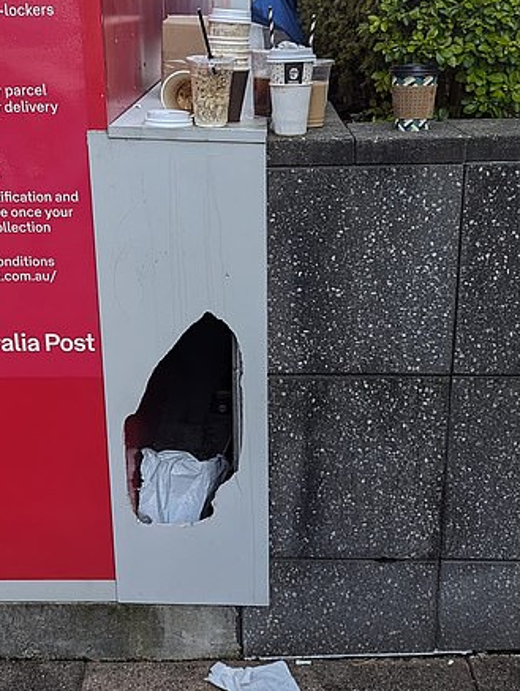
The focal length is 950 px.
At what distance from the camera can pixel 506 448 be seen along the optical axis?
293 cm

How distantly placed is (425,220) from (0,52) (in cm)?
125

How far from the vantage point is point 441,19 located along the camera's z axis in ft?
9.96

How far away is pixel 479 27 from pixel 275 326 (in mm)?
1186

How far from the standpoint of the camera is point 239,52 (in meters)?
2.91

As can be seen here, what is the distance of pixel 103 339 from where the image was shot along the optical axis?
9.04 ft

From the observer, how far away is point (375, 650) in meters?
3.13

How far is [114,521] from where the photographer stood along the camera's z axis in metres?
2.94

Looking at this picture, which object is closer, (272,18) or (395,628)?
(395,628)

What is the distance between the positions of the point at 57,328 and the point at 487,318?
125 centimetres

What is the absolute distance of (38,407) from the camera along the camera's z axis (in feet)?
9.26

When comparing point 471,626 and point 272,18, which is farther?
point 272,18

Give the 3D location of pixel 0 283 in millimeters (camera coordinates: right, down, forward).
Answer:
(-741, -177, 2684)

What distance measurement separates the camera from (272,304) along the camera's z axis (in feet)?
9.02

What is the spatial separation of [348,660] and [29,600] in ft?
3.41

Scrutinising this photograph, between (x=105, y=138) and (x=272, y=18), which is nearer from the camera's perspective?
(x=105, y=138)

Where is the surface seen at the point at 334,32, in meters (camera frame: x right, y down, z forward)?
(0.29, -1.23, 3.67)

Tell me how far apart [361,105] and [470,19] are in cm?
62

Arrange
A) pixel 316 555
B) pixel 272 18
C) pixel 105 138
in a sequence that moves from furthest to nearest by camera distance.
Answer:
1. pixel 272 18
2. pixel 316 555
3. pixel 105 138

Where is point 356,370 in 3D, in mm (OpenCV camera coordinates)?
(285, 73, 2837)

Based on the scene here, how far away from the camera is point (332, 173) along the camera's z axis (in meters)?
2.62

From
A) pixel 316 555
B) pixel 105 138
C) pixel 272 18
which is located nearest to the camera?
pixel 105 138

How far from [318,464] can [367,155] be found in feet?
3.12
